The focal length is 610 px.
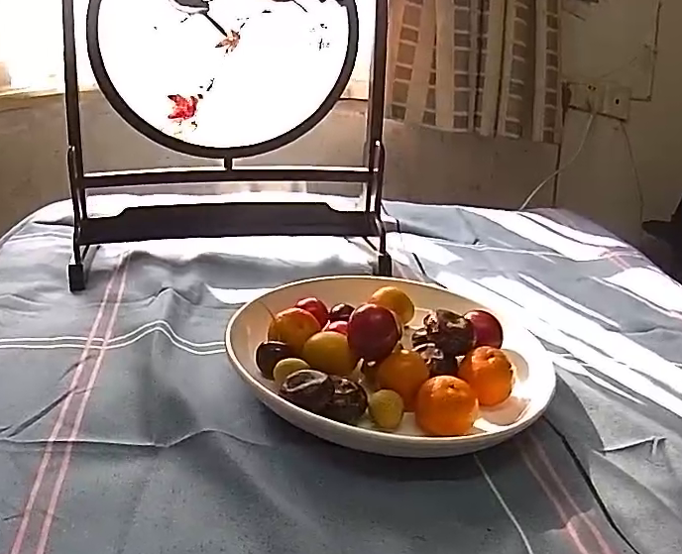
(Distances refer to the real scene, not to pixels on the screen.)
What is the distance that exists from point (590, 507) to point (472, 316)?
198 mm

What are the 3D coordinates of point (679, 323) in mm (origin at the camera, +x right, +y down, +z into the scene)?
(413, 33, 660)

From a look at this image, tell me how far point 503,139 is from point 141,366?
1.215 metres

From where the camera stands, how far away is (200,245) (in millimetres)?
736

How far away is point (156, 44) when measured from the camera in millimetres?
609

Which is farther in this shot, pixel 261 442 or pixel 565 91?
pixel 565 91

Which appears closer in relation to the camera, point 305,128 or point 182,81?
point 182,81

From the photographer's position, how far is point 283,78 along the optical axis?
676 millimetres

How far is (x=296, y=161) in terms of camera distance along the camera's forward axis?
4.653 ft

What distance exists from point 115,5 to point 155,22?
0.047 meters

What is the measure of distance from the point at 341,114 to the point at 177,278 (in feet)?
2.901

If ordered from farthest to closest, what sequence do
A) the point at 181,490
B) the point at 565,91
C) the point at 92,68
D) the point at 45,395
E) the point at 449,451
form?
the point at 565,91 → the point at 92,68 → the point at 45,395 → the point at 449,451 → the point at 181,490

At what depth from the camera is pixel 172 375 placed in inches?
16.88

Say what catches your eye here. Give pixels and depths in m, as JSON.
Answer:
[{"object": "white plate", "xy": [525, 412], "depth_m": 0.413}, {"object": "fruits", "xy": [387, 363], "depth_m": 0.429}]

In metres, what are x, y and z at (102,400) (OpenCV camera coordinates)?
(-0.171, 0.086, 0.409)

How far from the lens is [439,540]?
319 millimetres

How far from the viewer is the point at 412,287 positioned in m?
0.585

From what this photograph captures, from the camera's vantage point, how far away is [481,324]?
1.658 ft
